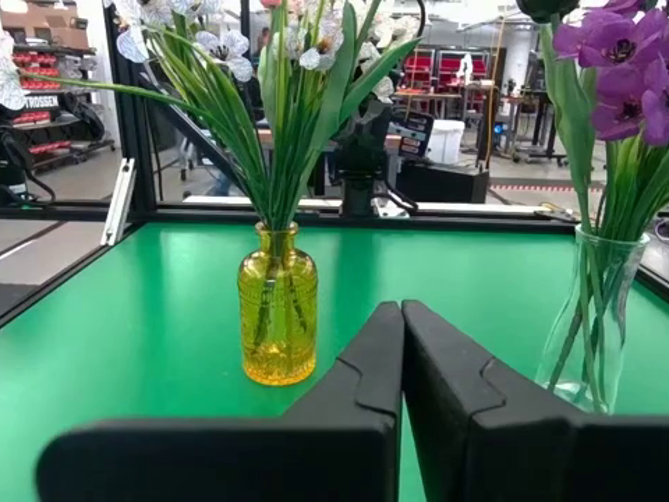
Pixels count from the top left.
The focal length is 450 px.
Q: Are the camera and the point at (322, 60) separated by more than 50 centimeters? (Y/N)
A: N
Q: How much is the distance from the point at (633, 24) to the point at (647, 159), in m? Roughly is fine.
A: approximately 0.11 meters
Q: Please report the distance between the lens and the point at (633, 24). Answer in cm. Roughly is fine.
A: approximately 19 centimeters
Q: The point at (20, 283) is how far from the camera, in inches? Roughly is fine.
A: approximately 22 inches
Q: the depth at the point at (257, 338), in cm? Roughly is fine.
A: approximately 36 centimeters
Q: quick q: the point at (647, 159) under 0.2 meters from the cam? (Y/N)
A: N
